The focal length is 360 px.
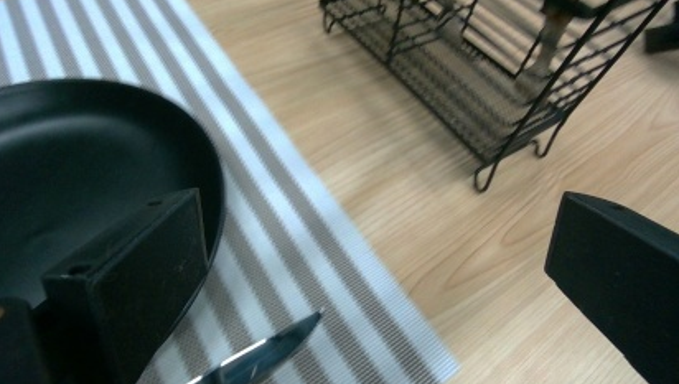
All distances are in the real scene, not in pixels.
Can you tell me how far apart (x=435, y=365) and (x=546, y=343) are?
64 millimetres

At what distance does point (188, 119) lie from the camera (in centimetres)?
23.0

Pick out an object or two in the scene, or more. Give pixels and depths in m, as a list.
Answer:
- pan (74, 167): 0.228 m
- mat (266, 198): 0.231 m

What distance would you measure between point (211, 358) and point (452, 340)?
126 mm

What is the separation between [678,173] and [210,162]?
0.333 metres

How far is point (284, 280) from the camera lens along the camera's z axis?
20.4 cm

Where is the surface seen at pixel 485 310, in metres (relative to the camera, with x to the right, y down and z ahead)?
(0.083, 0.067, 0.202)

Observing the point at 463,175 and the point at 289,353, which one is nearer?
the point at 289,353

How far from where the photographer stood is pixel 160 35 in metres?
0.309

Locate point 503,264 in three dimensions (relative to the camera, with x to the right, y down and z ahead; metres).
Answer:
(0.100, 0.044, 0.217)

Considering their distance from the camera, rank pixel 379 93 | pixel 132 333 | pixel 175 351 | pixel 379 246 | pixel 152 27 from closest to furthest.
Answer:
pixel 132 333 < pixel 175 351 < pixel 379 246 < pixel 379 93 < pixel 152 27

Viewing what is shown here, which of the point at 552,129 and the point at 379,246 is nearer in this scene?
the point at 379,246

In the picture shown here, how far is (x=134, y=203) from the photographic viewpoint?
219 millimetres

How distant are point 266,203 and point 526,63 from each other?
0.848 ft

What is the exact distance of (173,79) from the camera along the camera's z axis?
282 millimetres

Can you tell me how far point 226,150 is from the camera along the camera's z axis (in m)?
0.249

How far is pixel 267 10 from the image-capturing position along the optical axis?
1.106 feet

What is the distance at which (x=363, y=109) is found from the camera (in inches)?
10.94
